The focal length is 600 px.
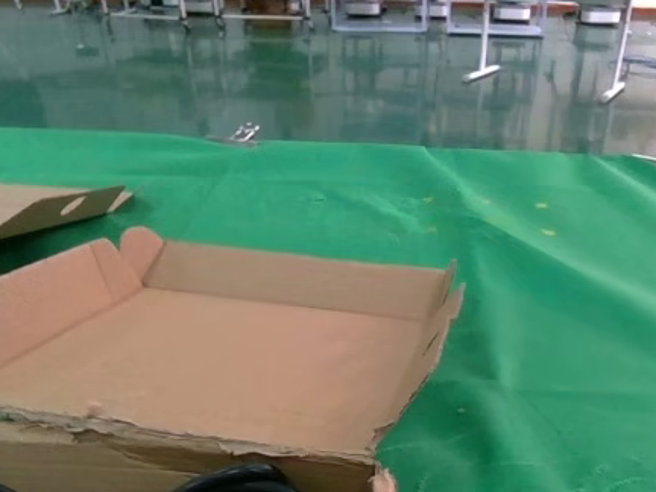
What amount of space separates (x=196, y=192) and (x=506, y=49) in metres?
3.821

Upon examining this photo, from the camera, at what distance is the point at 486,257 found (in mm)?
489

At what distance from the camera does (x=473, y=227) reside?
536 millimetres

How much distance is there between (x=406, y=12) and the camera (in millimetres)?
4982

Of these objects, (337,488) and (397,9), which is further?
(397,9)

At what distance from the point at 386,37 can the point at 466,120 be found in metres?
1.804

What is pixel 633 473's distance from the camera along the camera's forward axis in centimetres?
28.7

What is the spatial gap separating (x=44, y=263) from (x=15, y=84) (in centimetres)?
407.5

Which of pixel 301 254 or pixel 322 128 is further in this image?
pixel 322 128

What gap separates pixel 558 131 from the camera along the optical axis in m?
2.720

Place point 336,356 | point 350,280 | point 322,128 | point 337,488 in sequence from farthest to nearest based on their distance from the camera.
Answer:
point 322,128
point 350,280
point 336,356
point 337,488

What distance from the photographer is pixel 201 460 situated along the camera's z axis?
28.1cm

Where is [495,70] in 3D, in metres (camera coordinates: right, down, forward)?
(1.008, -1.052, 3.551)

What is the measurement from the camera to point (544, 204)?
57.1cm

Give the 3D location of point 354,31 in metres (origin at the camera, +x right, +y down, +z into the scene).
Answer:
(0.215, -1.658, 4.710)

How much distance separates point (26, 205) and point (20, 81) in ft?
13.207

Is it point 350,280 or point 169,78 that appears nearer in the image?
point 350,280

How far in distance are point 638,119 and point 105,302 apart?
2.943 meters

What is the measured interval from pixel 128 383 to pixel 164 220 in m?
0.265

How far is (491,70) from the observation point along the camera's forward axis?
11.563 feet

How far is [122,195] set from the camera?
58.7 centimetres

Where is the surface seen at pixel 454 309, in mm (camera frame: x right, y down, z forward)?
(75, 37, 347)

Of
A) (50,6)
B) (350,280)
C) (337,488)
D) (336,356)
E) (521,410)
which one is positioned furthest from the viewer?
(50,6)
